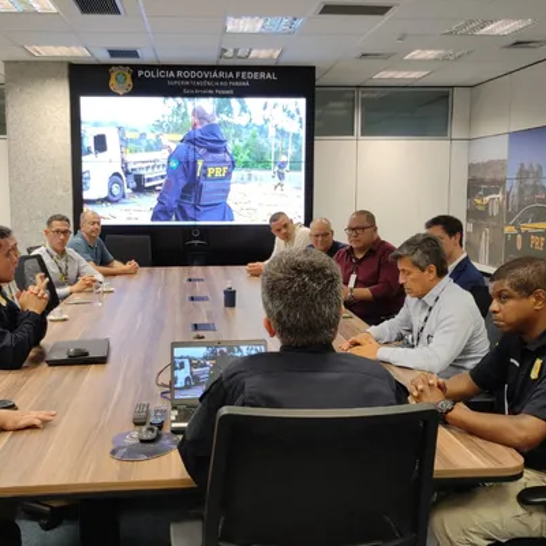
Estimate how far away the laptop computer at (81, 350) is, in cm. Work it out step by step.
Edge pixels: (45, 354), (110, 350)
Real size ≈ 27.1 cm
Apparent size = sqrt((110 - 45)^2 + (354 - 350)^2) = 65 px
Focal length ≈ 650 px
Distance from the camera = focal length * real size / apparent size = 650 * 27.1 / 65 = 271.0 cm
